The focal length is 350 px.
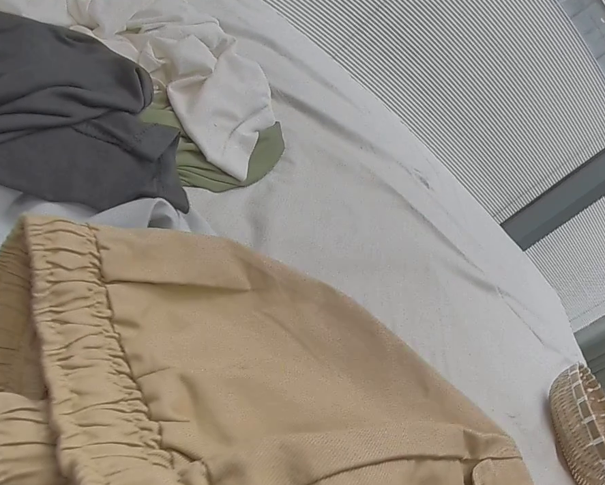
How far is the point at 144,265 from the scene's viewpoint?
0.155 metres

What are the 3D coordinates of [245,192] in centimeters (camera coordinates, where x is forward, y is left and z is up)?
(32.7, 5.1, 4.5)

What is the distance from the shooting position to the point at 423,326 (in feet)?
1.182

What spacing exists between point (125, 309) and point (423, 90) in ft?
4.415

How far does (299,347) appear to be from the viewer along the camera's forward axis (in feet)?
0.597

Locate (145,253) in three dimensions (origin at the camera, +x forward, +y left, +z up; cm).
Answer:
(15.9, 7.1, -0.2)

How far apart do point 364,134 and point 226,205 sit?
442mm

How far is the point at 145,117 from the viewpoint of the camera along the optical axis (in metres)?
0.268

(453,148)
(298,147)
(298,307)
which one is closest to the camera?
(298,307)

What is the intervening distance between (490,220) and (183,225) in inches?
45.74

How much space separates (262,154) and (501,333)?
0.451 metres

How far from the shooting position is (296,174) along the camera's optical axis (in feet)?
1.327

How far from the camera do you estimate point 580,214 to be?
48.55 inches

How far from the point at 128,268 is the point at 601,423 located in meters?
0.825

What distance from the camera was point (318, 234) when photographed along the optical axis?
13.83 inches

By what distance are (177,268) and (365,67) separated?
49.12 inches

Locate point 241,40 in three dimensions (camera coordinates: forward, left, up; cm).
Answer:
(59.5, 11.0, 34.3)

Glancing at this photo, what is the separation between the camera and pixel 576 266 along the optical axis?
1368 mm

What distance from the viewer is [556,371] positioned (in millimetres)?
598

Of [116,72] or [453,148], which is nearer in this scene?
[116,72]

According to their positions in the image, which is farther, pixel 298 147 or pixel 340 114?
pixel 340 114

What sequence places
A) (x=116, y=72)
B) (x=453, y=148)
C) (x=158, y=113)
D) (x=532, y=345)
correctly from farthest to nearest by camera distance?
(x=453, y=148), (x=532, y=345), (x=158, y=113), (x=116, y=72)

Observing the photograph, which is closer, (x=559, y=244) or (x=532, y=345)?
(x=532, y=345)
